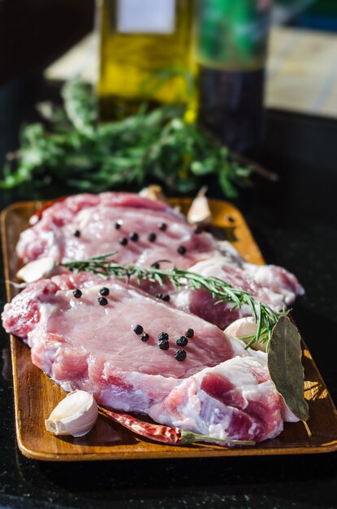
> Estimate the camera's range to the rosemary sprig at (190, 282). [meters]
~0.736 m
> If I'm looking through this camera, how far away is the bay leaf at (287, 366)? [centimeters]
~65.8 cm
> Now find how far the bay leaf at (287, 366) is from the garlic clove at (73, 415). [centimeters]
~11.9 cm
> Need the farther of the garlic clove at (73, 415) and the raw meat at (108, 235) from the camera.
the raw meat
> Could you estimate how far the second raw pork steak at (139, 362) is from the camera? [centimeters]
~66.5 cm
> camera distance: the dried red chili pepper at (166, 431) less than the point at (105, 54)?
yes
